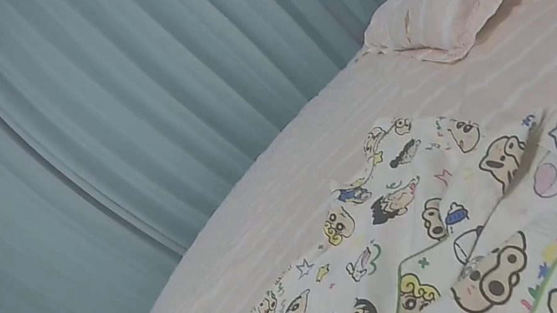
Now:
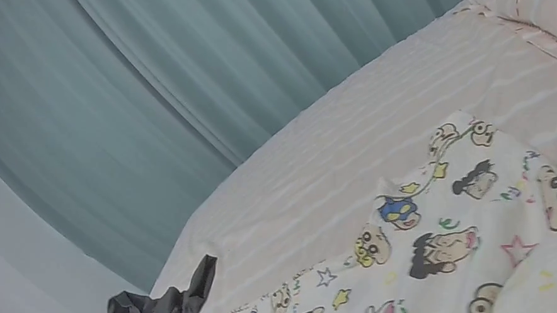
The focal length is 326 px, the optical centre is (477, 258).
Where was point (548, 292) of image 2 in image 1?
[471, 179]
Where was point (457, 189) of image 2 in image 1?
[394, 164]
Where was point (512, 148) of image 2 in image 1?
[427, 121]
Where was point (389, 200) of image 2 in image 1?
[343, 191]
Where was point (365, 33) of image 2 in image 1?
[280, 101]
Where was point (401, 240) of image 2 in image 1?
[360, 210]
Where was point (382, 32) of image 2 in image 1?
[295, 96]
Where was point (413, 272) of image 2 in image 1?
[376, 222]
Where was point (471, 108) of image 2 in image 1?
[390, 114]
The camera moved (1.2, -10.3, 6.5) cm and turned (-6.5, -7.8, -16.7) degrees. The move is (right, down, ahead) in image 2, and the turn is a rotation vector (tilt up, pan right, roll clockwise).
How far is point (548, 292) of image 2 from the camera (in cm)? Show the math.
Match in image 1: (471, 179)
Lens distortion: small
Without the rotation = (471, 179) rotated by (6.5, 7.8, 16.7) degrees = (545, 146)
Parallax in y = 146 - 292 = -146 px
Pixels from centre = 146 - 258 = -112 px
Depth = (focal length * move down - pixels from centre * move ahead) / parallax = (326 * (-10.3) - (-112) * 6.5) / (-146) = (-3357.8 - (-728)) / (-146) = -2629.8 / (-146) = 18.0 cm
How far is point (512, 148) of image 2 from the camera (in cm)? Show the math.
Match in image 1: (427, 121)
Lens distortion: too large to triangulate
Estimated depth ~ 27.0 cm
